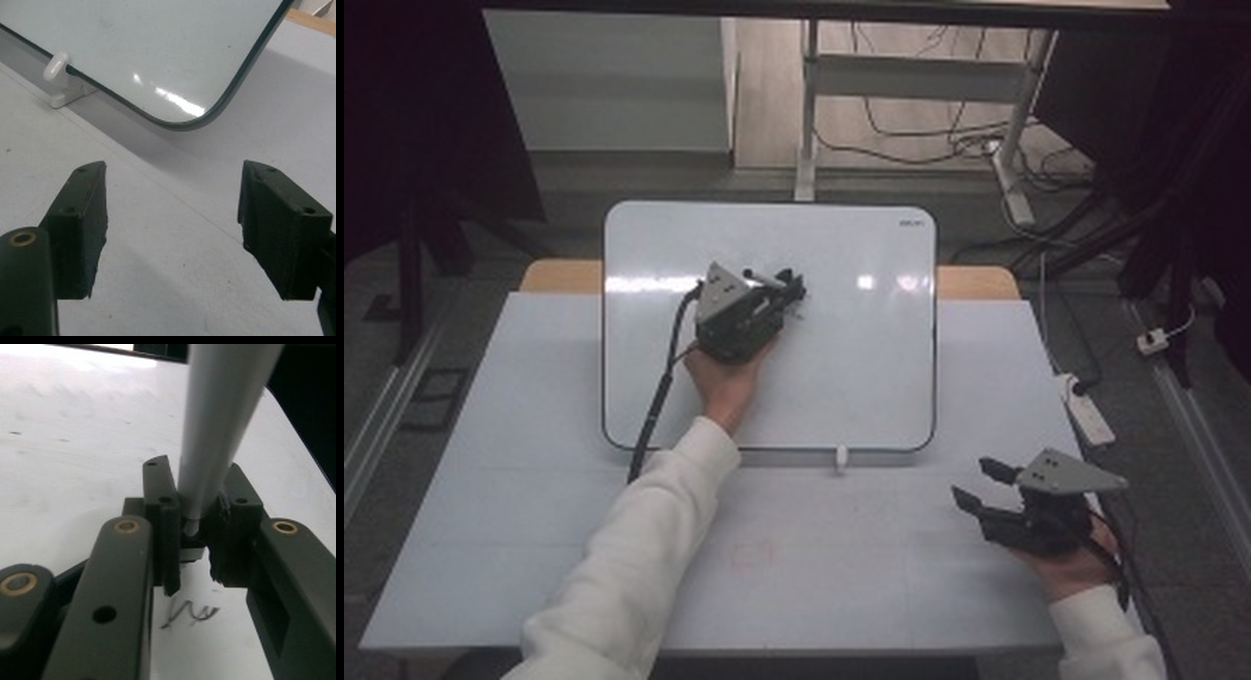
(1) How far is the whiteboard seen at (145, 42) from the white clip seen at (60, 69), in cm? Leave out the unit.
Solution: 6.1
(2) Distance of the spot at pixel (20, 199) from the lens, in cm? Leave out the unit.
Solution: 17.0
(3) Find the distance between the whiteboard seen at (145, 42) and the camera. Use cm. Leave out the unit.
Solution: 19.0
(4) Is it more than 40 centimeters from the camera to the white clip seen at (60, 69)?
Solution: No.
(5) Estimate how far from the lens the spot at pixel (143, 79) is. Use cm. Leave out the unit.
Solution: 18.6
